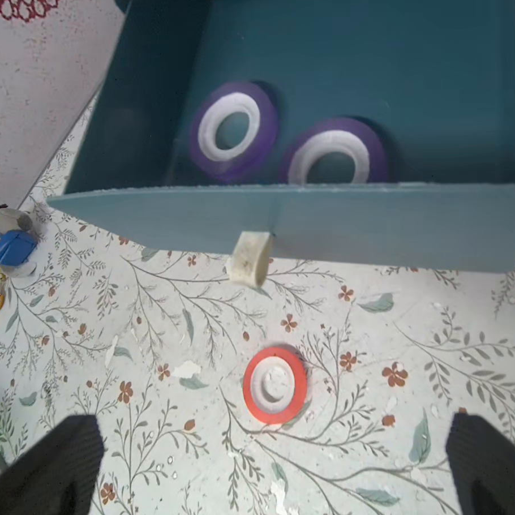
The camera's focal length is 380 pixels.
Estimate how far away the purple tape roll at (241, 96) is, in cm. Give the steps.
Real size ≈ 5.2 cm
Edges: (204, 170), (265, 91)
Size in the image = √((265 − 204)² + (170 − 91)²) = 100 px
Depth = focal length × real size ÷ size in the image = 380 × 5.2 ÷ 100 = 19.8 cm
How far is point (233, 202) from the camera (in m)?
0.129
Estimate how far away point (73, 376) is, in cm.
40.8
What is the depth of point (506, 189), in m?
0.089
